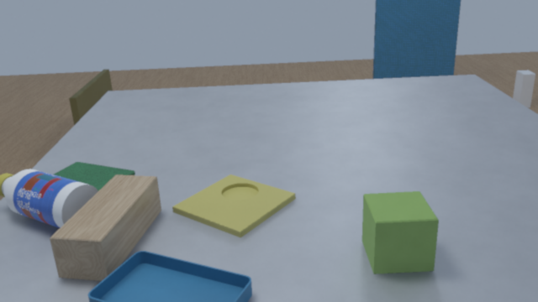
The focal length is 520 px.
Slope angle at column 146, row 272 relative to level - 0 deg
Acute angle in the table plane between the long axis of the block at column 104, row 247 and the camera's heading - 11 deg
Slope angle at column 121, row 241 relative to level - 90 deg
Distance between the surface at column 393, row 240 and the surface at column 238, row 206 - 20.6 centimetres
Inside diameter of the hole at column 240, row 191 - 4.8 centimetres
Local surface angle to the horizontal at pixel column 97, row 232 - 0 deg
